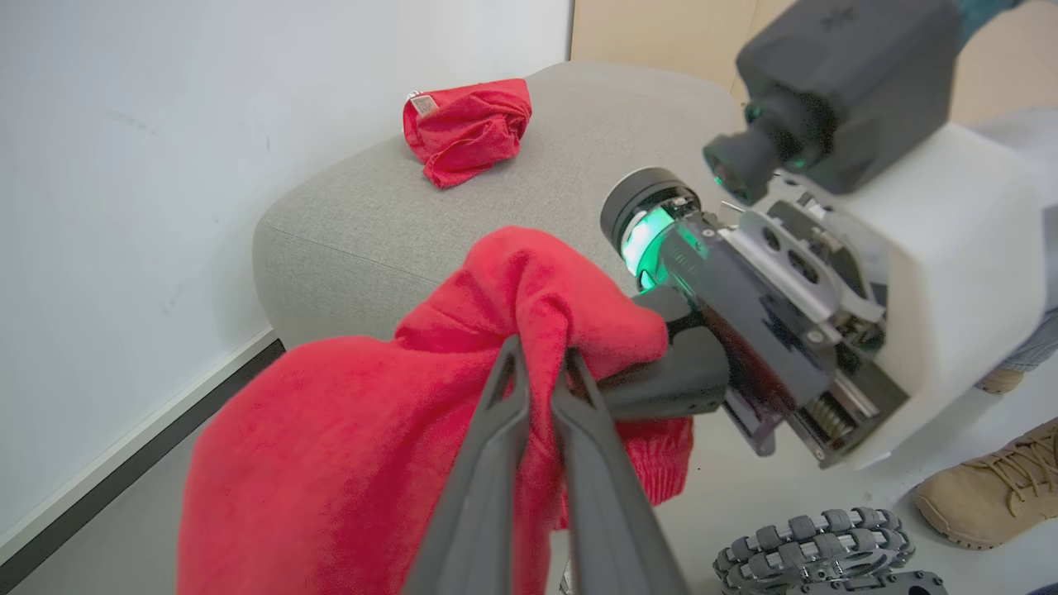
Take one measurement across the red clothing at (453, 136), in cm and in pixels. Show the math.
Actual size ≈ 16.2 cm
Edges: (408, 144), (527, 125)
Apparent size = √((527 - 408)² + (144 - 125)²) = 121 px
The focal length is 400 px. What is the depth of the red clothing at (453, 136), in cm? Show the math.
Depth = focal length × actual size / apparent size = 400 × 16.2 / 121 = 53.6 cm
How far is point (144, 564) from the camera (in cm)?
49.3
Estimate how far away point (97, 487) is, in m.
0.523
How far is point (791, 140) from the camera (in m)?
0.087
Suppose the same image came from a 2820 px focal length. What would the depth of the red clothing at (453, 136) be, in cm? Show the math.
Depth = focal length × actual size / apparent size = 2820 × 16.2 / 121 = 377.6 cm
